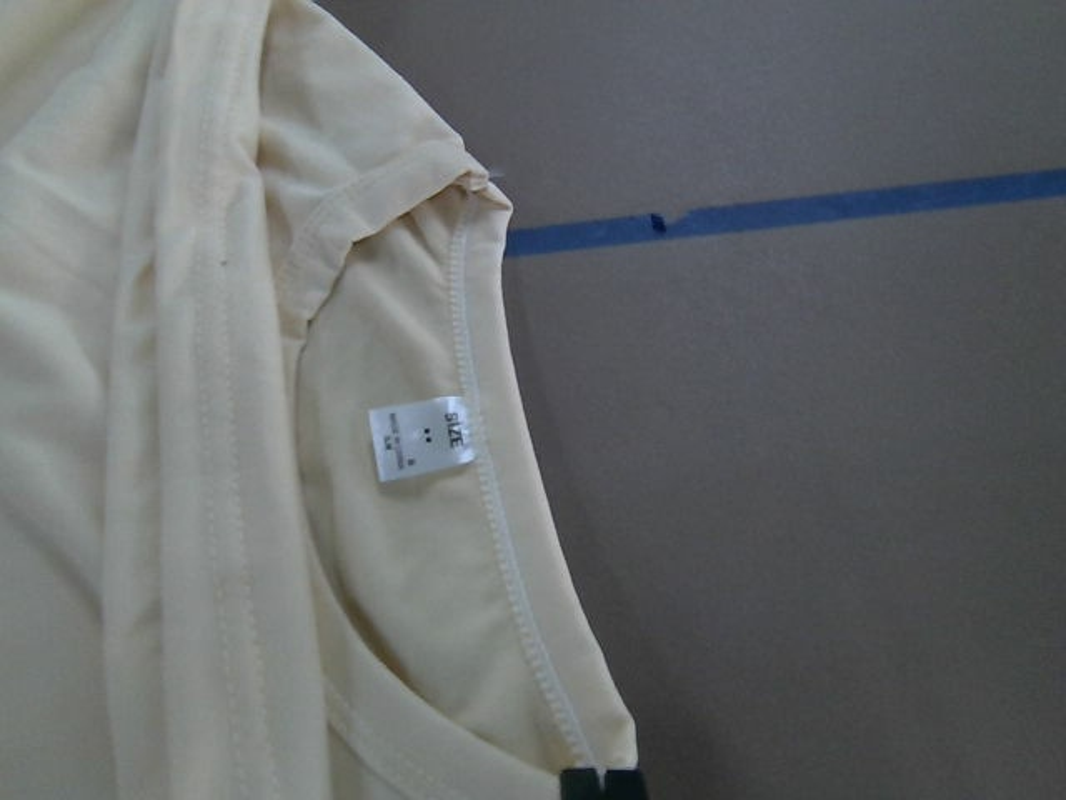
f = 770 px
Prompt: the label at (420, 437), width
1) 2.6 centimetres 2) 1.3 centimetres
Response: 1)

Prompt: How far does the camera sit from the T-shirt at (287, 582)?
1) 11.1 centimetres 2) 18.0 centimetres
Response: 2)

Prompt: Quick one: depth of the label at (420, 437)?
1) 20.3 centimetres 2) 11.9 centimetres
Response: 1)

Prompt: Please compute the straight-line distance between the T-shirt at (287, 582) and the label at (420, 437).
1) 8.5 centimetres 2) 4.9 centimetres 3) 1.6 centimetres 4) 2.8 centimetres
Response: 2)

